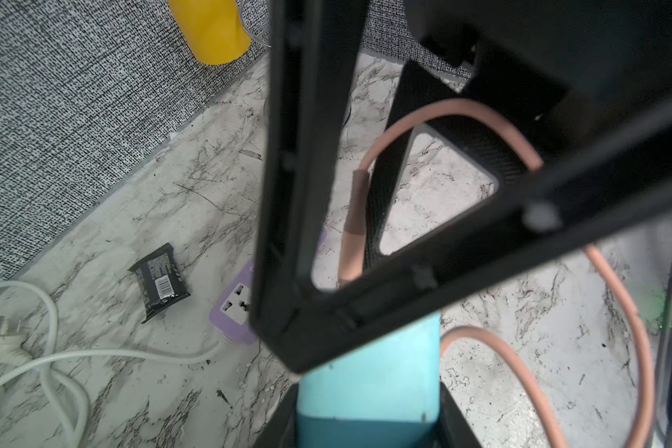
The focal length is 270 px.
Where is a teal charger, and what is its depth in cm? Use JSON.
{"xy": [369, 398], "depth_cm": 7.2}
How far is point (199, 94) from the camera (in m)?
0.478
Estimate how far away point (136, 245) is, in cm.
36.1
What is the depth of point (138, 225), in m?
0.375
